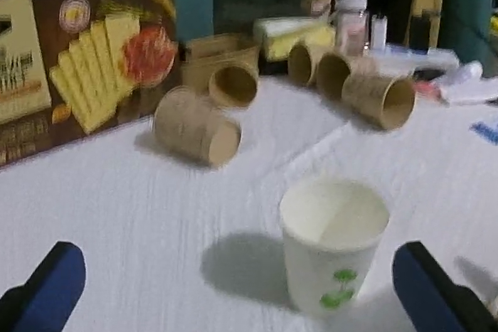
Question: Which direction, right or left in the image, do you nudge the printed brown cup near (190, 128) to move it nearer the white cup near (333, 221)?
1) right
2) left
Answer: 1

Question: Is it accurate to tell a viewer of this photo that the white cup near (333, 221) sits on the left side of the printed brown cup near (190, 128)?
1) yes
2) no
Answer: 2

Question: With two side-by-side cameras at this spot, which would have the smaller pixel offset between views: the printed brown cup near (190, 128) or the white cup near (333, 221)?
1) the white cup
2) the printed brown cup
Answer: 2

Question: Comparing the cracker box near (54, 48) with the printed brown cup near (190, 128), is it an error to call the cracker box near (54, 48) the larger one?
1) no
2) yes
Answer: 1

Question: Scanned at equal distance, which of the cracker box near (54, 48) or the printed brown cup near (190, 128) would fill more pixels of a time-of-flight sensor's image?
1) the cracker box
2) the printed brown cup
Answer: 1

